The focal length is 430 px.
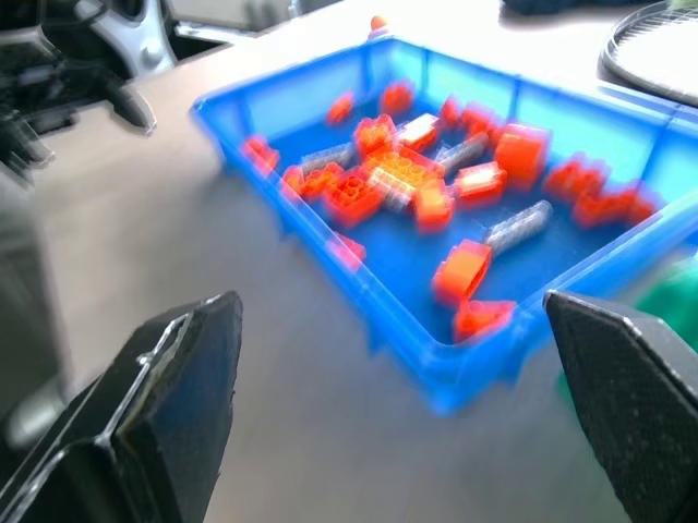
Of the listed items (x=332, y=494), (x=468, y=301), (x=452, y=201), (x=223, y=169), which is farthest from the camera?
(x=223, y=169)

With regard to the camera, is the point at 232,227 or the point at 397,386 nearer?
the point at 397,386

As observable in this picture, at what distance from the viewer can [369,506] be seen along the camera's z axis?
17.5cm

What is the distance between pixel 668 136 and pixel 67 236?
0.437 meters

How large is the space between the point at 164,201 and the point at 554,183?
0.999 feet

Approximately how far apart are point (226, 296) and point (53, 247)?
34.4 cm

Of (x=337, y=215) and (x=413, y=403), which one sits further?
(x=337, y=215)

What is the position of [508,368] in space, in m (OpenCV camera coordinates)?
(0.076, 0.048, 0.197)

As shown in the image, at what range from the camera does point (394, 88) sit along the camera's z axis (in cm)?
40.9

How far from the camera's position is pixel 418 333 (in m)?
0.168

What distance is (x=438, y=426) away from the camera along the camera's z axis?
192 millimetres

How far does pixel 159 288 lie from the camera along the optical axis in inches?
11.76

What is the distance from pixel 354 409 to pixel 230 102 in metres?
0.282

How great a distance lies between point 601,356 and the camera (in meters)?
0.078

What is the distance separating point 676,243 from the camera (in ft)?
0.730

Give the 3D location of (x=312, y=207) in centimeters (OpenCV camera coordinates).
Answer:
(-2.2, -4.1, 31.7)

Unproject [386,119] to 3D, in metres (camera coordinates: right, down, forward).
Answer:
(0.041, -0.133, 0.399)

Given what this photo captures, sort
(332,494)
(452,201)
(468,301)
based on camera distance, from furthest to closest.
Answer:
(452,201), (468,301), (332,494)

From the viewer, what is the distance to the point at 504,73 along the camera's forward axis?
0.316m

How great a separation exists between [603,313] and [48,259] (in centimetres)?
39.4

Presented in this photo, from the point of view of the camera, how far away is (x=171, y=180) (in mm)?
388

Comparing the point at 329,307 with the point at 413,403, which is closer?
the point at 413,403

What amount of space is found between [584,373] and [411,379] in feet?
0.428
